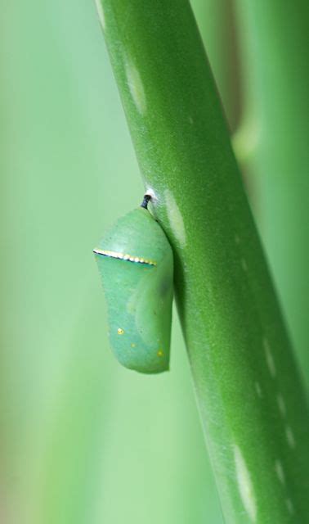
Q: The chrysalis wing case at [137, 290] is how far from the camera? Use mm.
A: 143 mm
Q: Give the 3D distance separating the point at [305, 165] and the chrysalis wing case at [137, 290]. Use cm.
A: 3.2 cm
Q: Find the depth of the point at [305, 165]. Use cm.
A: 13.4 cm
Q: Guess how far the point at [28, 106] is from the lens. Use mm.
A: 165 mm
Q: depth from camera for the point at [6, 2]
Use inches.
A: 6.7 in
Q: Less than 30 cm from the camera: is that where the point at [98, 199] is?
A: Yes
